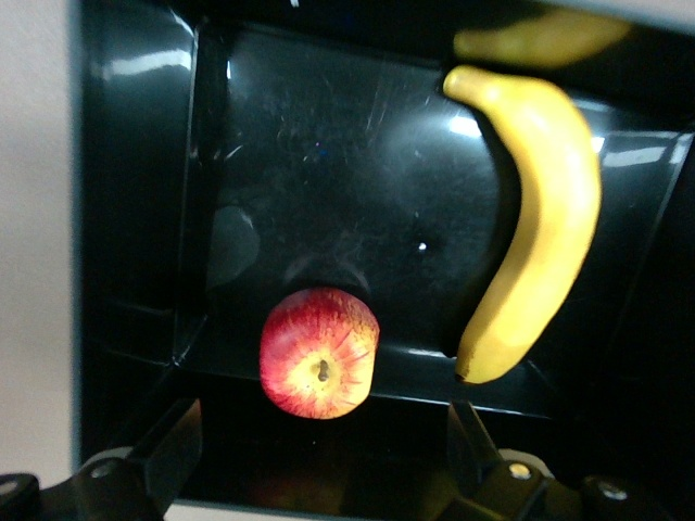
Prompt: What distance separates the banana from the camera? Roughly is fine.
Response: 235 mm

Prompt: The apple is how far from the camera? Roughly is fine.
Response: 217 mm

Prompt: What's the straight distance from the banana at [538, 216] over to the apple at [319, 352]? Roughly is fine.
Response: 142 mm

